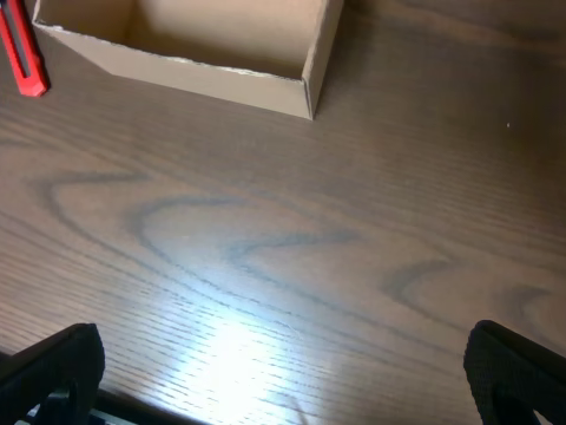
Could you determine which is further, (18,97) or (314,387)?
(18,97)

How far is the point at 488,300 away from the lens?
31.2cm

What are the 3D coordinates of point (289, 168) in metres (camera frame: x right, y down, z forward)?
(0.006, -0.038, 0.330)

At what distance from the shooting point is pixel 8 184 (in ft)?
1.17

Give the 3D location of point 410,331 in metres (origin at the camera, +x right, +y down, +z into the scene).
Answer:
(0.107, 0.099, 0.319)

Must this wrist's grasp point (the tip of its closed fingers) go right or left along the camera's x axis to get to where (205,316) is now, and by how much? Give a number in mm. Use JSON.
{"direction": "left", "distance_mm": 68}

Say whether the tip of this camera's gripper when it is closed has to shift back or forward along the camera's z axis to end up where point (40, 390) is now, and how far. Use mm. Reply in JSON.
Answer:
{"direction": "back", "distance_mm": 23}

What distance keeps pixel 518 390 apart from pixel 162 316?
31.2cm

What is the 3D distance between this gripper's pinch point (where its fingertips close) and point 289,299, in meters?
0.24

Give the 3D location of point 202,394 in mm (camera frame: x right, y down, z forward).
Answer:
(-71, 161, 336)

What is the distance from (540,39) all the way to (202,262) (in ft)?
1.11

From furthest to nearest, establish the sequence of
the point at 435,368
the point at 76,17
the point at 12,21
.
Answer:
1. the point at 12,21
2. the point at 435,368
3. the point at 76,17

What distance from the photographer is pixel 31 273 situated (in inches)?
13.97

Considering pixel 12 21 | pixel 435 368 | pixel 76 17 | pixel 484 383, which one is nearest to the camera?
pixel 484 383

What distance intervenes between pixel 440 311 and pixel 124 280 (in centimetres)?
27.6

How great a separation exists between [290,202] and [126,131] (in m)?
0.16

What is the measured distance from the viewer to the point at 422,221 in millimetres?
318

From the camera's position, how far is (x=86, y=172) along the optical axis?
13.75 inches

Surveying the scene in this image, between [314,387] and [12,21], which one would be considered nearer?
[314,387]

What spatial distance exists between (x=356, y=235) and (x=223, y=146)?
0.14 meters

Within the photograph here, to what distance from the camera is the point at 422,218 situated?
31.8cm

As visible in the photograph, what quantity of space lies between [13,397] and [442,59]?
0.35 m

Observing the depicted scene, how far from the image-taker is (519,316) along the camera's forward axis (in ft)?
1.02

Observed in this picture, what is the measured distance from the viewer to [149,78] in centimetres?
33.1

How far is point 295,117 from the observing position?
330mm

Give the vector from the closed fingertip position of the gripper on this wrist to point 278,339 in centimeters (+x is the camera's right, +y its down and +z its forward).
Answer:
(-0.3, 7.5, 23.5)
